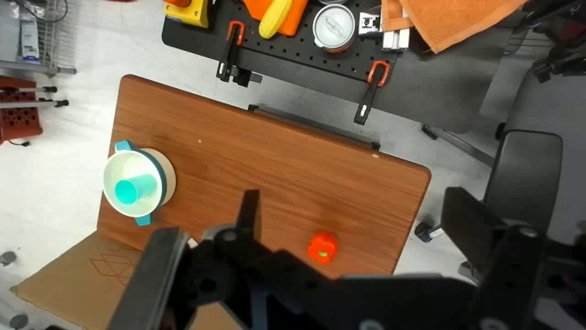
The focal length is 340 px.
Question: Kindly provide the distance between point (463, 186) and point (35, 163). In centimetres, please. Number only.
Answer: 199.8

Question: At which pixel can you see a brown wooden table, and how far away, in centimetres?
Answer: (293, 174), 60.5 cm

